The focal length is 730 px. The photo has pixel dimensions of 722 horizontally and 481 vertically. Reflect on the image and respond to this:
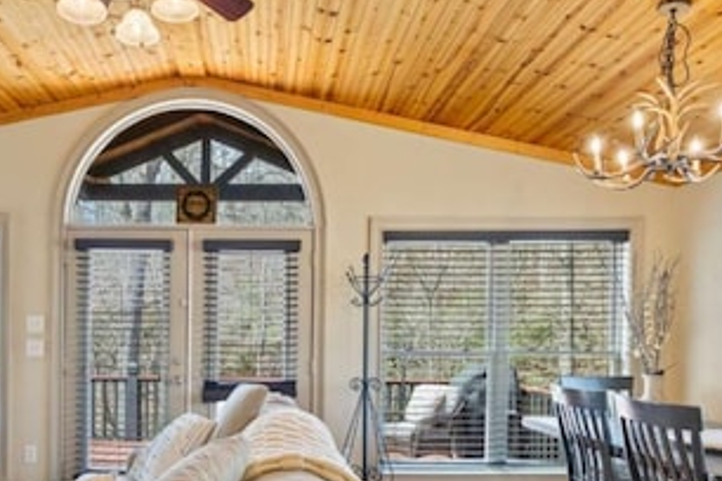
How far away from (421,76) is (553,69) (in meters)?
0.77

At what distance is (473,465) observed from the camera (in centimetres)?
539

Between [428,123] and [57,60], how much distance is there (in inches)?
102

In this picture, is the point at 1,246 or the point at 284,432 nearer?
the point at 284,432

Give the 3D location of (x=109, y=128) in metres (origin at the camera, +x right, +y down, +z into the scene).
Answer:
(-1.84, -0.81, 5.24)

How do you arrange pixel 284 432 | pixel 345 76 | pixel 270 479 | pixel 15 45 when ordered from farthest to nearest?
pixel 345 76
pixel 15 45
pixel 284 432
pixel 270 479

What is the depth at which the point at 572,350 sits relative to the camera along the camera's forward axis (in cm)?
560

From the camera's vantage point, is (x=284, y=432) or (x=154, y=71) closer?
(x=284, y=432)

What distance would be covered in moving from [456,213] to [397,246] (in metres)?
0.48

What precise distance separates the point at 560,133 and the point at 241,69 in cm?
221

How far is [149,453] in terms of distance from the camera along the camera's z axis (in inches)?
123

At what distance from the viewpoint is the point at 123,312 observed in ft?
17.0

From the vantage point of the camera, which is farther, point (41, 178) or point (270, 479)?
point (41, 178)

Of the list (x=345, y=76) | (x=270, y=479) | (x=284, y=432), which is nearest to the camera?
(x=270, y=479)

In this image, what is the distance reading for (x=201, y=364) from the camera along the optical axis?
521 cm

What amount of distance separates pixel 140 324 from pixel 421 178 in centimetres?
232

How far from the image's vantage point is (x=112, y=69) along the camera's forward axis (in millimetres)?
4856

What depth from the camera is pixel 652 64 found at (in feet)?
14.0

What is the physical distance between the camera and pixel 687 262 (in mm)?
5597

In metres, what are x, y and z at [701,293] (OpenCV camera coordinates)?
(2.29, 0.40, 5.44)

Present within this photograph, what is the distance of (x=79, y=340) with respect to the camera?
5.10m

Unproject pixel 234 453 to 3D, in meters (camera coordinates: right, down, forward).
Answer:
(-0.32, 0.53, 1.75)

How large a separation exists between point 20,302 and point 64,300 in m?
0.32
